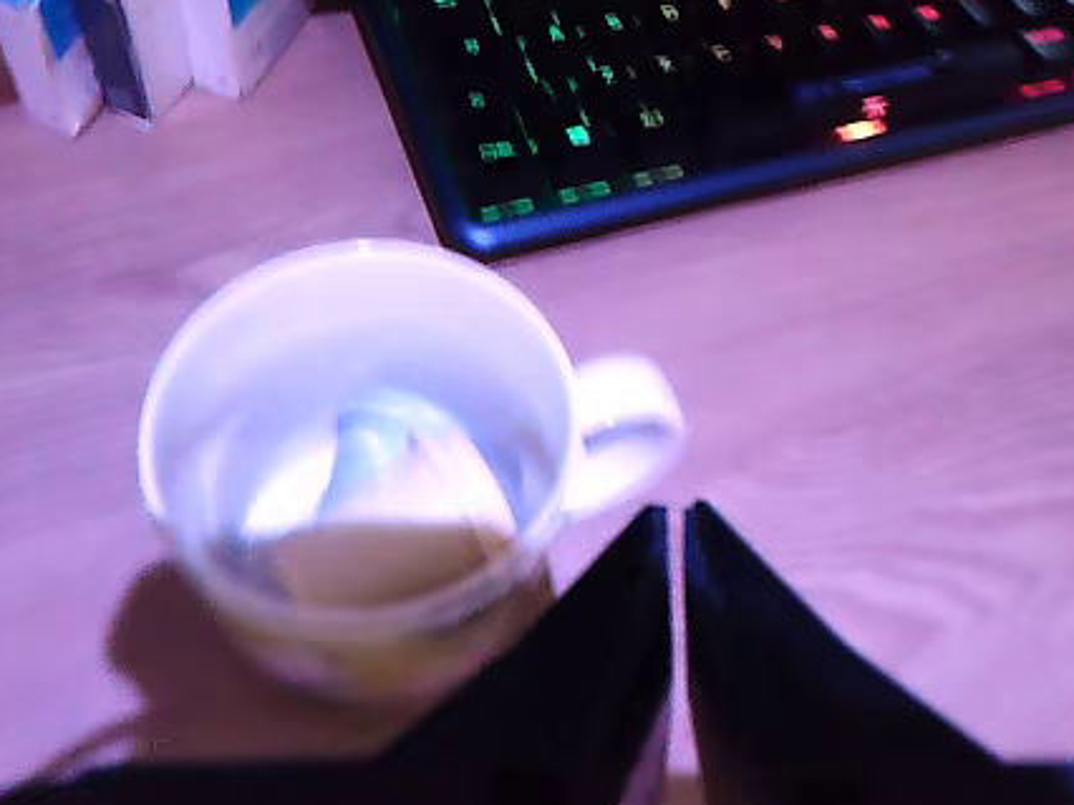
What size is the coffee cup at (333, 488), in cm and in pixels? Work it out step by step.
True span ≈ 8.2 cm
Opposite edges: (215, 605), (528, 297)
Apparent span = √((528 − 215)² + (605 − 297)²) = 439 px
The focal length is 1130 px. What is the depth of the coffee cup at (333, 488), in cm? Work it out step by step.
Distance from the camera = focal length × true span ÷ apparent span = 1130 × 8.2 ÷ 439 = 21.1 cm
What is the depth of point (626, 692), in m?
0.087
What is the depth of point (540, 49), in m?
0.336
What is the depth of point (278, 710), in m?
0.258
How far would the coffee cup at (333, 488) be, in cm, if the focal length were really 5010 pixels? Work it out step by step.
Distance from the camera = focal length × true span ÷ apparent span = 5010 × 8.2 ÷ 439 = 93.6 cm
